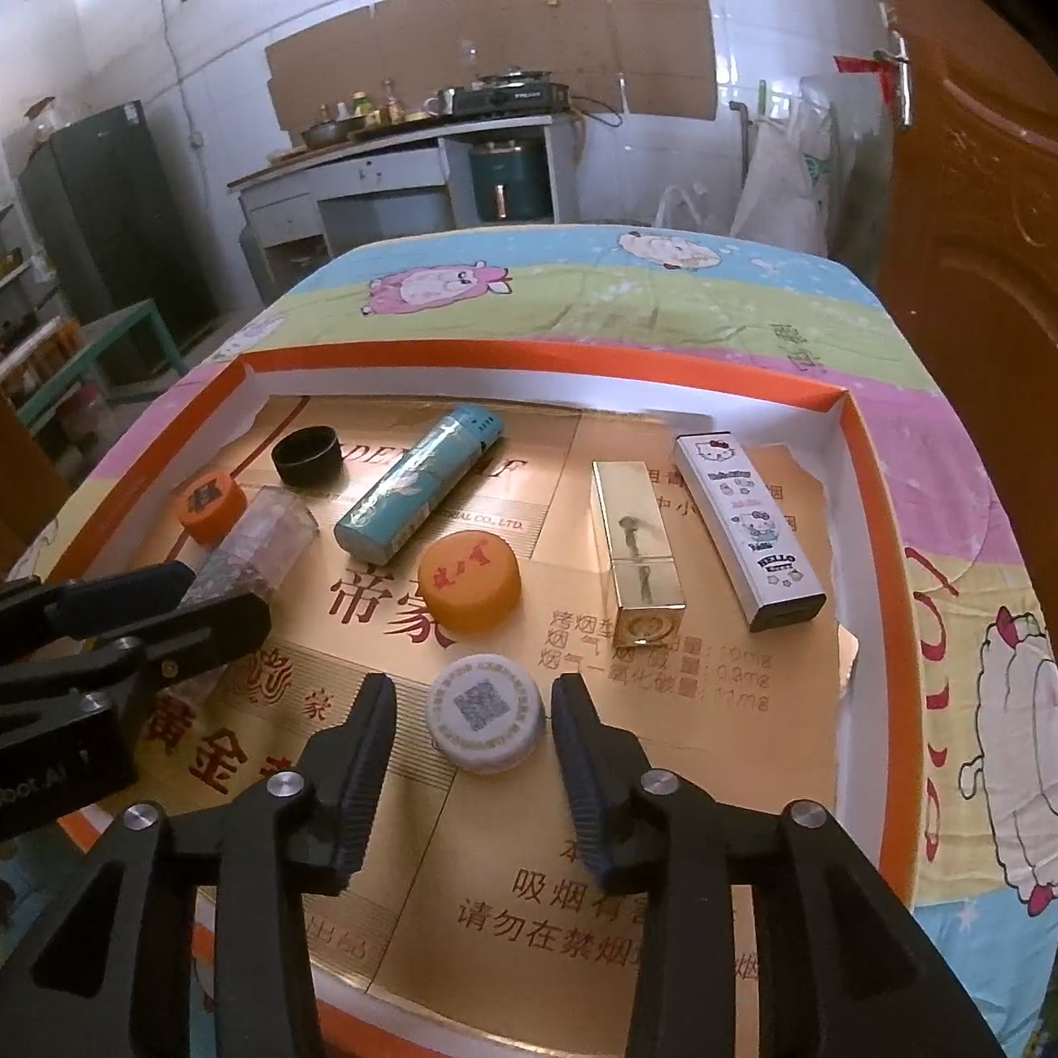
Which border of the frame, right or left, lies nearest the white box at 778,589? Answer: Right
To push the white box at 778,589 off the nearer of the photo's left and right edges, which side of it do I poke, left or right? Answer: Left
